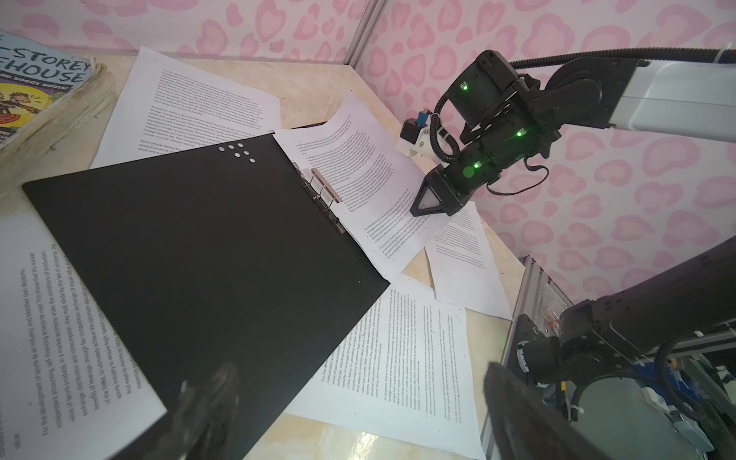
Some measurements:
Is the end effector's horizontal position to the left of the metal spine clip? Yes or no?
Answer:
no
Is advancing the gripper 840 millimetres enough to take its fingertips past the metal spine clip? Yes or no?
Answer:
yes
